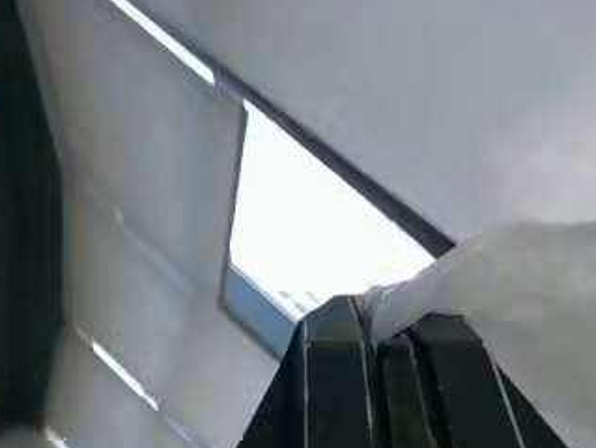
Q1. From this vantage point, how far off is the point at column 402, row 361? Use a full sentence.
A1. In camera coordinates, the point at column 402, row 361 has a depth of 8.0 cm.

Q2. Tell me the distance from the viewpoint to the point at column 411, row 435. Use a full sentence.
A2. From where the picture was taken, the point at column 411, row 435 is about 7.2 cm away.

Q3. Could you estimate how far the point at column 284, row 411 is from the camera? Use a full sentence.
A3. From where the picture was taken, the point at column 284, row 411 is about 7.2 cm away.

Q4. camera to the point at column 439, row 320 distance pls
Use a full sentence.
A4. The point at column 439, row 320 has a depth from the camera of 8.9 cm.

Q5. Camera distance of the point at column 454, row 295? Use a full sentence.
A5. The range from the camera to the point at column 454, row 295 is 11.0 cm.

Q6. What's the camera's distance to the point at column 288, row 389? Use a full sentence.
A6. The camera sees the point at column 288, row 389 at a depth of 7.5 cm.

